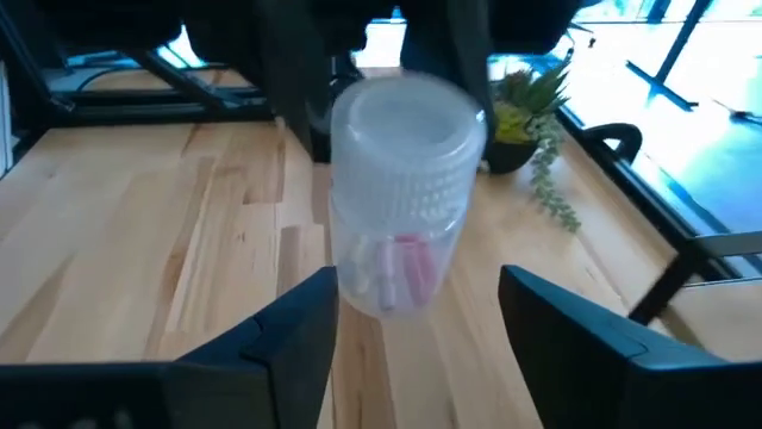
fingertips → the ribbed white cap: 4.2 cm
